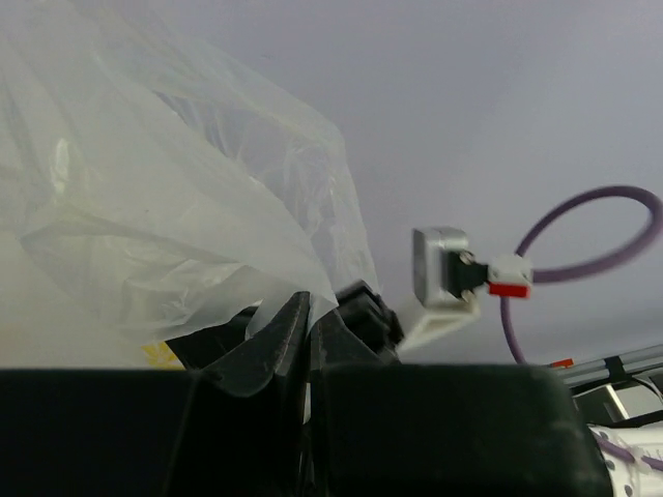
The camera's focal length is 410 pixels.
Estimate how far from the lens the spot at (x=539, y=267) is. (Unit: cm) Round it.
60 centimetres
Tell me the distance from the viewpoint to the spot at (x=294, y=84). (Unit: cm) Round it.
47 centimetres
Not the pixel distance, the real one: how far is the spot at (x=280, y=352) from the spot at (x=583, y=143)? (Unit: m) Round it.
0.53 metres
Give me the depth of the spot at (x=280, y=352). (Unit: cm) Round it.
9 centimetres
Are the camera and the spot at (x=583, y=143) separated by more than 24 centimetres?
Yes
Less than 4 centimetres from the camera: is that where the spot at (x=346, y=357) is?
No
